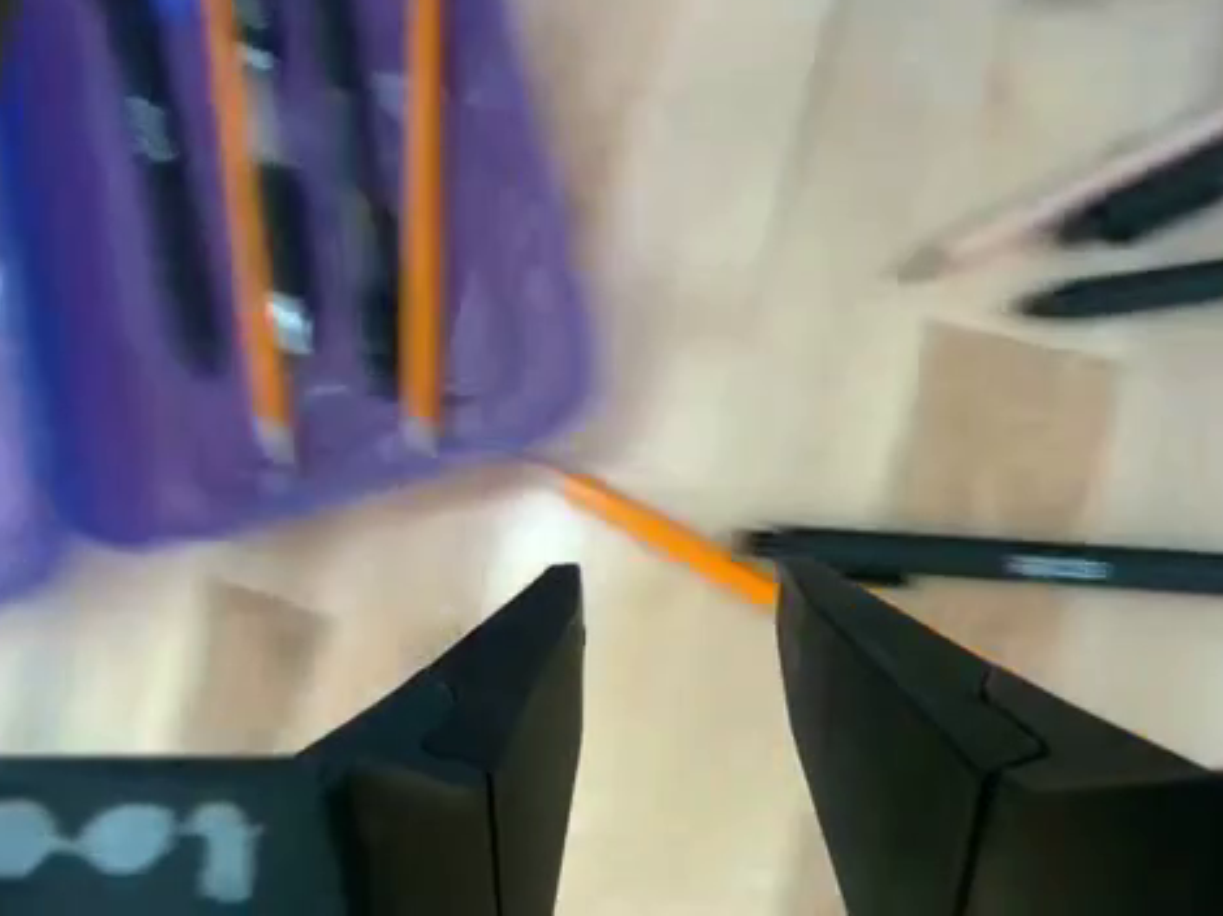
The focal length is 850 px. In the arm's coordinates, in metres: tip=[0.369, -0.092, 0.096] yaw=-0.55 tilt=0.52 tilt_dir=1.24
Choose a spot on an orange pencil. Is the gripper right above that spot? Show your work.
Orange pencil: pixel (667, 542)
Where the gripper would land: (705, 596)
Gap right in the image: about -0.009 m
Gap up in the image: about 0.013 m
Image right, in the arm's axes = (cos(yaw), sin(yaw)) = (cos(-0.55), sin(-0.55)) = (0.853, -0.523)
Image up, in the arm's axes = (-sin(yaw), cos(yaw)) = (0.523, 0.853)
Move = gap right * image right + gap up * image up = -0.009 * (0.853, -0.523) + 0.013 * (0.523, 0.853) = (-0.001, 0.016) m
Goal = tip + move = (0.369, -0.092) + (-0.001, 0.016) = (0.368, -0.076) m
Length of the move = sqrt((-0.001)^2 + 0.016^2) = 0.016 m
Lined up (within 0.02 m)? 0.016 < 0.02, so yes
